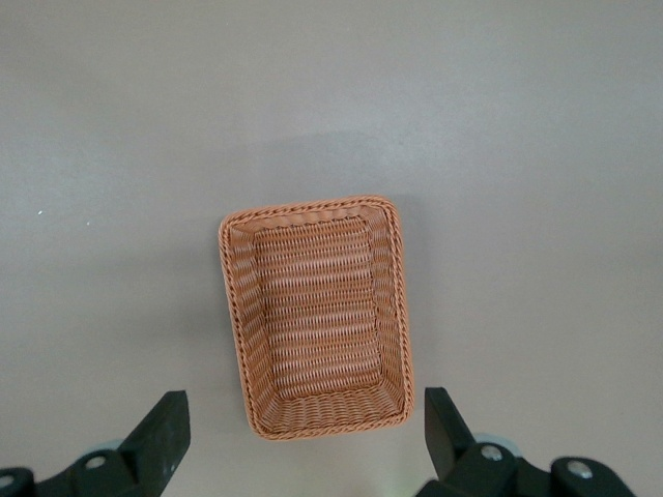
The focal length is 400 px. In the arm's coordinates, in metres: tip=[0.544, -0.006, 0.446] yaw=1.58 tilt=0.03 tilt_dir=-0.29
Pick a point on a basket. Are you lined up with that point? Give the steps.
Basket: pixel (314, 268)
Spot straight below the gripper: (326, 247)
Offset right in the image ≈ -0.018 m
Offset up in the image ≈ -0.032 m
Image right, in the arm's axes = (cos(yaw), sin(yaw)) = (cos(1.58), sin(1.58)) = (-0.009, 1.000)
Image up, in the arm's axes = (-sin(yaw), cos(yaw)) = (-1.000, -0.009)
Move = offset right * image right + offset up * image up = -0.018 * (-0.009, 1.000) + (-0.032) * (-1.000, -0.009) = (0.032, -0.018) m
Target = tip + move = (0.544, -0.006) + (0.032, -0.018) = (0.576, -0.024) m
Length of the move = sqrt(0.032^2 + (-0.018)^2) = 0.037 m
Lined up (within 0.02 m)? 0.037 >= 0.02, so no
